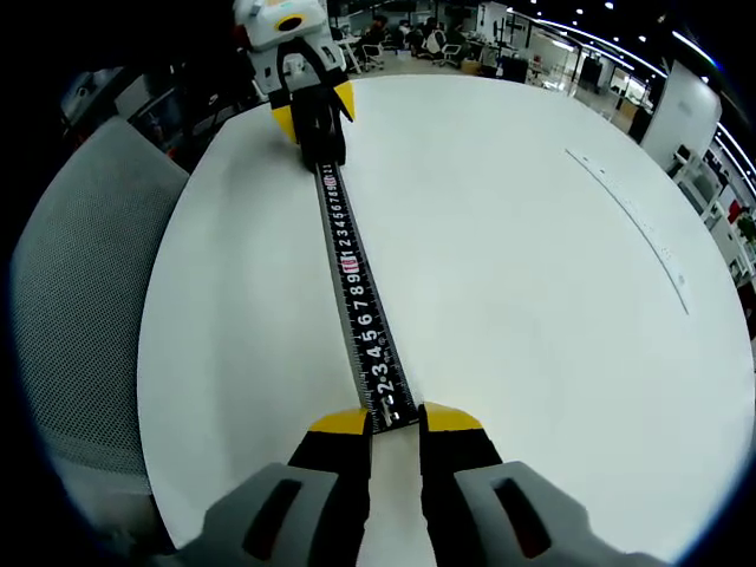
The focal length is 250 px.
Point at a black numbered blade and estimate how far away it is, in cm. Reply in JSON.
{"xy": [376, 366], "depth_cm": 12.8}
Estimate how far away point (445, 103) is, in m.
0.34
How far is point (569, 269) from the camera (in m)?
0.17
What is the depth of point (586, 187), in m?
0.23
